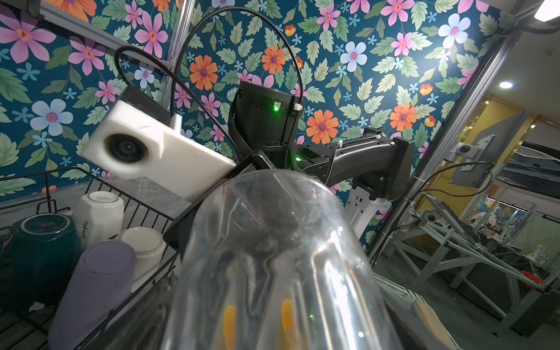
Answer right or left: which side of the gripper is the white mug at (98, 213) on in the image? left
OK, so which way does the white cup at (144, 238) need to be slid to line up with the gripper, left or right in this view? right
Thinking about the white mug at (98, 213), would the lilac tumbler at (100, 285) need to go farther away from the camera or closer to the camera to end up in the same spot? farther
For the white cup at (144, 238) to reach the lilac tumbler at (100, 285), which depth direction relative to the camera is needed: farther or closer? closer
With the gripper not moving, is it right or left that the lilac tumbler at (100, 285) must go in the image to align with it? right
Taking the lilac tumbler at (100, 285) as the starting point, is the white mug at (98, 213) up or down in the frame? up
